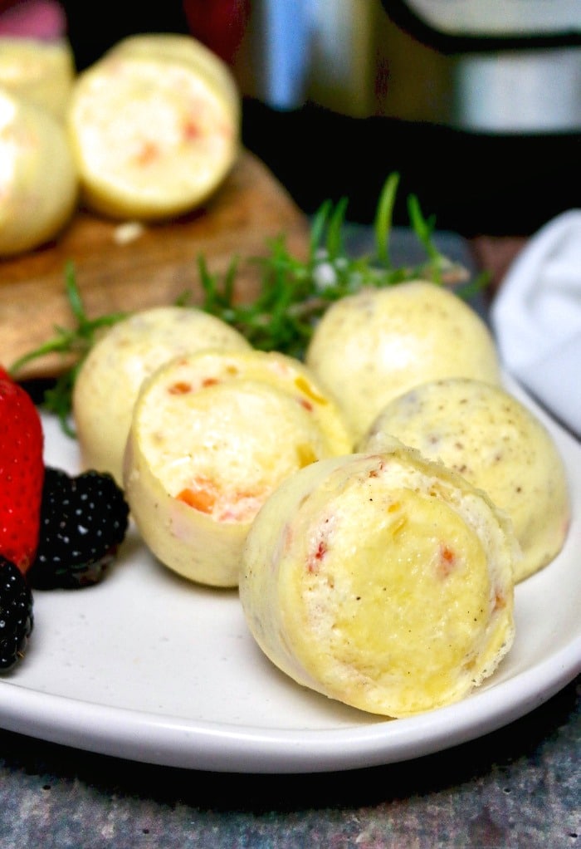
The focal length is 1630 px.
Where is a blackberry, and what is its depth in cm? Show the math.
Pixel: (78, 529)
Endpoints: (61, 587), (95, 471)
Apparent span = √((95 − 61)² + (587 − 471)²) = 121 px
True span ≈ 2.3 cm
Depth = focal length × true span ÷ apparent span = 1630 × 2.3 ÷ 121 = 31.0 cm
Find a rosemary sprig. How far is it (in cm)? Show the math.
Pixel: (275, 296)
Endpoints: (13, 374), (431, 238)
Apparent span = √((431 − 13)² + (374 − 238)²) = 440 px
True span ≈ 10.3 cm
Depth = focal length × true span ÷ apparent span = 1630 × 10.3 ÷ 440 = 38.2 cm
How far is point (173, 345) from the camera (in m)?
0.34
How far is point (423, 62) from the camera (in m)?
0.47
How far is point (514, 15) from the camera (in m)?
0.45
